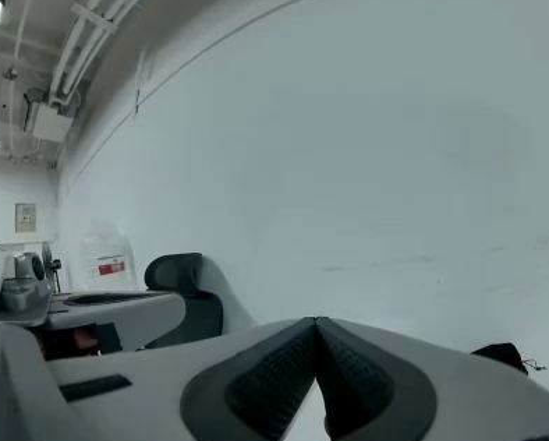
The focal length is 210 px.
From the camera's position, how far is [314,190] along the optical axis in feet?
2.11

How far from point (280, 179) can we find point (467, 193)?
0.57 m

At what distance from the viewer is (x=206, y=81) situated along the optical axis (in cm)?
92.7

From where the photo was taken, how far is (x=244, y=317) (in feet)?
2.61

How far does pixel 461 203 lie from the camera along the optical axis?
1.380ft

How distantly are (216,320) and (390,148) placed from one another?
0.81 m

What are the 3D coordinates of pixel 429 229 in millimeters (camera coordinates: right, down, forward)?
(413, 27, 468)

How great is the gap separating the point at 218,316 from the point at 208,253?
268mm

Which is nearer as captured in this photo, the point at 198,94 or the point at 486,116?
the point at 486,116

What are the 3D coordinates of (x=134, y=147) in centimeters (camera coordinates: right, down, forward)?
(-96.6, -48.1, 129.9)

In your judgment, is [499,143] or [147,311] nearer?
[147,311]

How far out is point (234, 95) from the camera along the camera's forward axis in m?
0.82

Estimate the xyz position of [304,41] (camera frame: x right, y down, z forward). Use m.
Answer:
(0.089, -0.693, 0.658)

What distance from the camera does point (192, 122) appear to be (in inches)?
37.80

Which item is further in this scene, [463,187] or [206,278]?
[206,278]

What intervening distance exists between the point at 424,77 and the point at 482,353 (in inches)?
32.24

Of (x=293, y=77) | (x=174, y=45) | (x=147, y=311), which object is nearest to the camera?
(x=147, y=311)

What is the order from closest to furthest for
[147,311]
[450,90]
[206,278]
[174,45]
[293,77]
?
[147,311], [450,90], [293,77], [206,278], [174,45]

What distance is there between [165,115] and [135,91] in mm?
645

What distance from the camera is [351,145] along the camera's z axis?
22.74 inches

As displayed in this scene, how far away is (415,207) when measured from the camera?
487 millimetres

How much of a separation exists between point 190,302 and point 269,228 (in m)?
0.45

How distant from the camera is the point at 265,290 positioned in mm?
742
